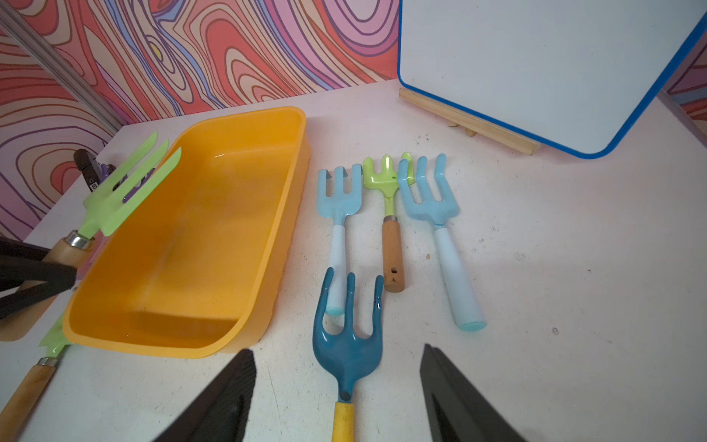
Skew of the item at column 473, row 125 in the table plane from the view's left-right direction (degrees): 47°
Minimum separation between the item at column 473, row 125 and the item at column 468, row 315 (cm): 3.8 cm
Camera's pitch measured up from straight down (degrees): 36°
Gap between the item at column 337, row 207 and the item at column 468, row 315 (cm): 5.2 cm
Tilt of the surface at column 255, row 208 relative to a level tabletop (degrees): 1°
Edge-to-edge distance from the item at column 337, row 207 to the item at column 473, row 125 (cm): 12.9 cm
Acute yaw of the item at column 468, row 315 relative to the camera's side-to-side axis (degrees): 88°
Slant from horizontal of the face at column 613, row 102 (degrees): 82°
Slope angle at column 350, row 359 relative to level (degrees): 20°
